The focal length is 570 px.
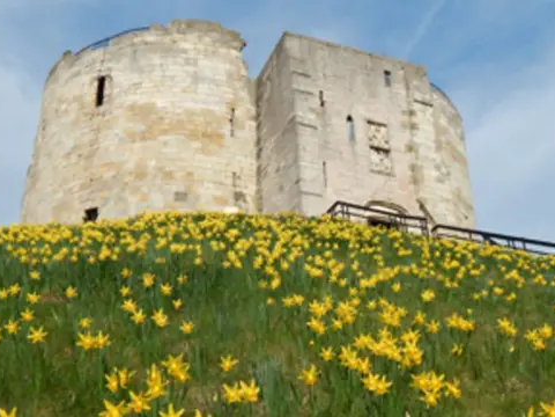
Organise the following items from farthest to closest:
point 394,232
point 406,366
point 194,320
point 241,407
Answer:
point 394,232, point 194,320, point 406,366, point 241,407

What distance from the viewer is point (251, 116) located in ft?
78.6

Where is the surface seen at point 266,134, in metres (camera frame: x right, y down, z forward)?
(-0.44, -2.94, 22.78)

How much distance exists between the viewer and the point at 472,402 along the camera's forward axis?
4010 mm

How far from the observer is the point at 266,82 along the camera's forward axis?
78.3 ft

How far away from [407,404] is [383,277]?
391 cm

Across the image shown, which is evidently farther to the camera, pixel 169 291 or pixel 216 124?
pixel 216 124

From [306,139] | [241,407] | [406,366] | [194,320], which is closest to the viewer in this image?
[241,407]

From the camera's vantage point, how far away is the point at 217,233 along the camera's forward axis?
11.2m

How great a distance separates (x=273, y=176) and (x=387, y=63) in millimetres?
7908

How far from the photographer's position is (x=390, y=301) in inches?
257

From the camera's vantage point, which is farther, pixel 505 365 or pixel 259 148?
pixel 259 148

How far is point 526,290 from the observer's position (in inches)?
339

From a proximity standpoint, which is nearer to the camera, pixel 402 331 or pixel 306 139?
pixel 402 331

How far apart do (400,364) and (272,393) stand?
3.68ft

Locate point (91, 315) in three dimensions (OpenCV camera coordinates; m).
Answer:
(-1.67, 0.96, 5.10)

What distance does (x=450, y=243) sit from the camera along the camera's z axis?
43.8 ft

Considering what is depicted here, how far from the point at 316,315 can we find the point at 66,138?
20536mm

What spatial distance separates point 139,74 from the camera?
76.5ft

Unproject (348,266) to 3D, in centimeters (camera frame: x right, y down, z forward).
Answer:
(110, 90, 879)

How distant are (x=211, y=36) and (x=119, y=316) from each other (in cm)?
2120

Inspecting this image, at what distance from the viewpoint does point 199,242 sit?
380 inches

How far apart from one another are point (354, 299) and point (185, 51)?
20.0 metres
